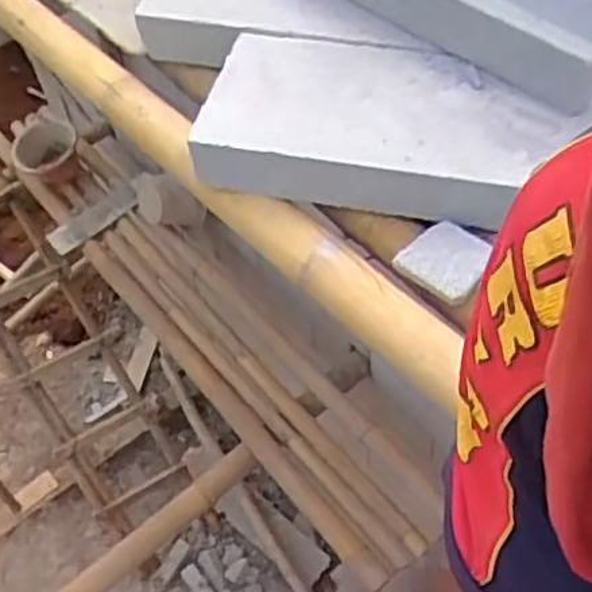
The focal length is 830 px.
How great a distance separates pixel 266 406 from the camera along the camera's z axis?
267.6cm

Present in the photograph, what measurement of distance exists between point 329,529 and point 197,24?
1.782 m

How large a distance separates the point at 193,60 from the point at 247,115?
0.248 metres

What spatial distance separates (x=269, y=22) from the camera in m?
1.038

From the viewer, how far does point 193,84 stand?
1.151m

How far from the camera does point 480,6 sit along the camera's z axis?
0.902 meters

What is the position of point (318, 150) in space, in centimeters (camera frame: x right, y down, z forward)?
(2.5, -15.7, 88.8)

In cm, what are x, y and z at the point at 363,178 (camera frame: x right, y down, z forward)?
(7.3, -12.8, 89.6)

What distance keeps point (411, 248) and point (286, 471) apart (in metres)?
1.811

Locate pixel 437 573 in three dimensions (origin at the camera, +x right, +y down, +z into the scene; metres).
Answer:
(0.088, 0.173, 0.522)

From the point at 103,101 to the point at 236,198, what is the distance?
0.966ft

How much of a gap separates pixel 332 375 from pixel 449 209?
1916 millimetres

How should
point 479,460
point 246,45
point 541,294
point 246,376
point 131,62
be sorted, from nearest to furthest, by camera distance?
point 541,294 → point 479,460 → point 246,45 → point 131,62 → point 246,376

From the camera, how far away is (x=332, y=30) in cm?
101.2

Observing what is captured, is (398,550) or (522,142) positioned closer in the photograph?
(522,142)

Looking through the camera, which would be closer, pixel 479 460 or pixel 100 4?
pixel 479 460

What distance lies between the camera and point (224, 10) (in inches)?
44.61

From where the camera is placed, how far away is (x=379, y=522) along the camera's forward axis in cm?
247.9

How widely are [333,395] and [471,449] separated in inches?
95.65

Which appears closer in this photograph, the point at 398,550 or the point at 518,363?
the point at 518,363

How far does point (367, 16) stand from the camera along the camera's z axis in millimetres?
1014

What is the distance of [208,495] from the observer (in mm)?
2675

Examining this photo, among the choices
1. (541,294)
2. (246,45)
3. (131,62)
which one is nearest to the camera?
(541,294)
